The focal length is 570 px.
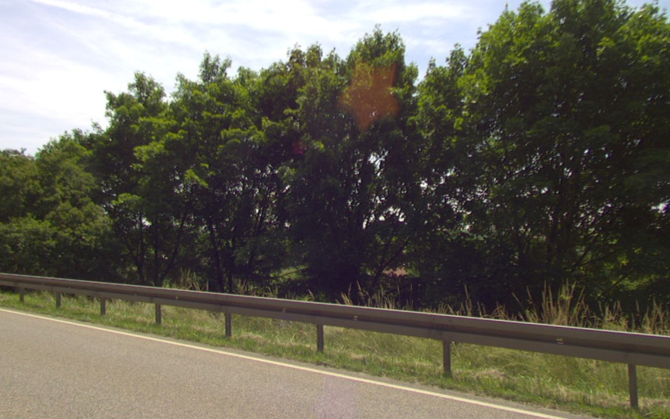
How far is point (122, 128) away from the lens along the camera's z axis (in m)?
26.7

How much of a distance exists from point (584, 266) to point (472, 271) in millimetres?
5810

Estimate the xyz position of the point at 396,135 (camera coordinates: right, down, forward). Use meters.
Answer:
(1.79, -2.11, 17.06)

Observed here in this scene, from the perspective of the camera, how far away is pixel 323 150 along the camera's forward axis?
17519 millimetres

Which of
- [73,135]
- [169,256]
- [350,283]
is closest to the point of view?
[350,283]

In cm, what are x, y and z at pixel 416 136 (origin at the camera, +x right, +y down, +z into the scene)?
(274, -239, 1983)

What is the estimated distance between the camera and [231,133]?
938 inches

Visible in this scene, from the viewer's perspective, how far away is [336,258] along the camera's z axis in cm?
1872

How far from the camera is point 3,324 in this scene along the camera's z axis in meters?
10.4

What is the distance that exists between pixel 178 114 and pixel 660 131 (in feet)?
58.8

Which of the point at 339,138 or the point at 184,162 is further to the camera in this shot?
the point at 184,162

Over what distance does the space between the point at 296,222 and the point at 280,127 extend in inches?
125

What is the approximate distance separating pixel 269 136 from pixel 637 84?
10.5 m

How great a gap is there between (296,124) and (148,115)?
1144 centimetres

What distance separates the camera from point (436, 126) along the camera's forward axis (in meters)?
17.9

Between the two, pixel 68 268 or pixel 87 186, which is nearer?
pixel 68 268

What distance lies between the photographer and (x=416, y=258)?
2119 centimetres

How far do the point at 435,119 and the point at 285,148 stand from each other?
7907mm

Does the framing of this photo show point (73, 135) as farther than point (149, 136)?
Yes

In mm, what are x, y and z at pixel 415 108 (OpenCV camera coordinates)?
(2511, -3095, 18403)

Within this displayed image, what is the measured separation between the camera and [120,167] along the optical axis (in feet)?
94.1

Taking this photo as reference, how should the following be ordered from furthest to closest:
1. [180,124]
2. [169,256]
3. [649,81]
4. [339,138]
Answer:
[169,256] > [180,124] > [339,138] > [649,81]

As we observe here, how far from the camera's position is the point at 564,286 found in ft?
58.5
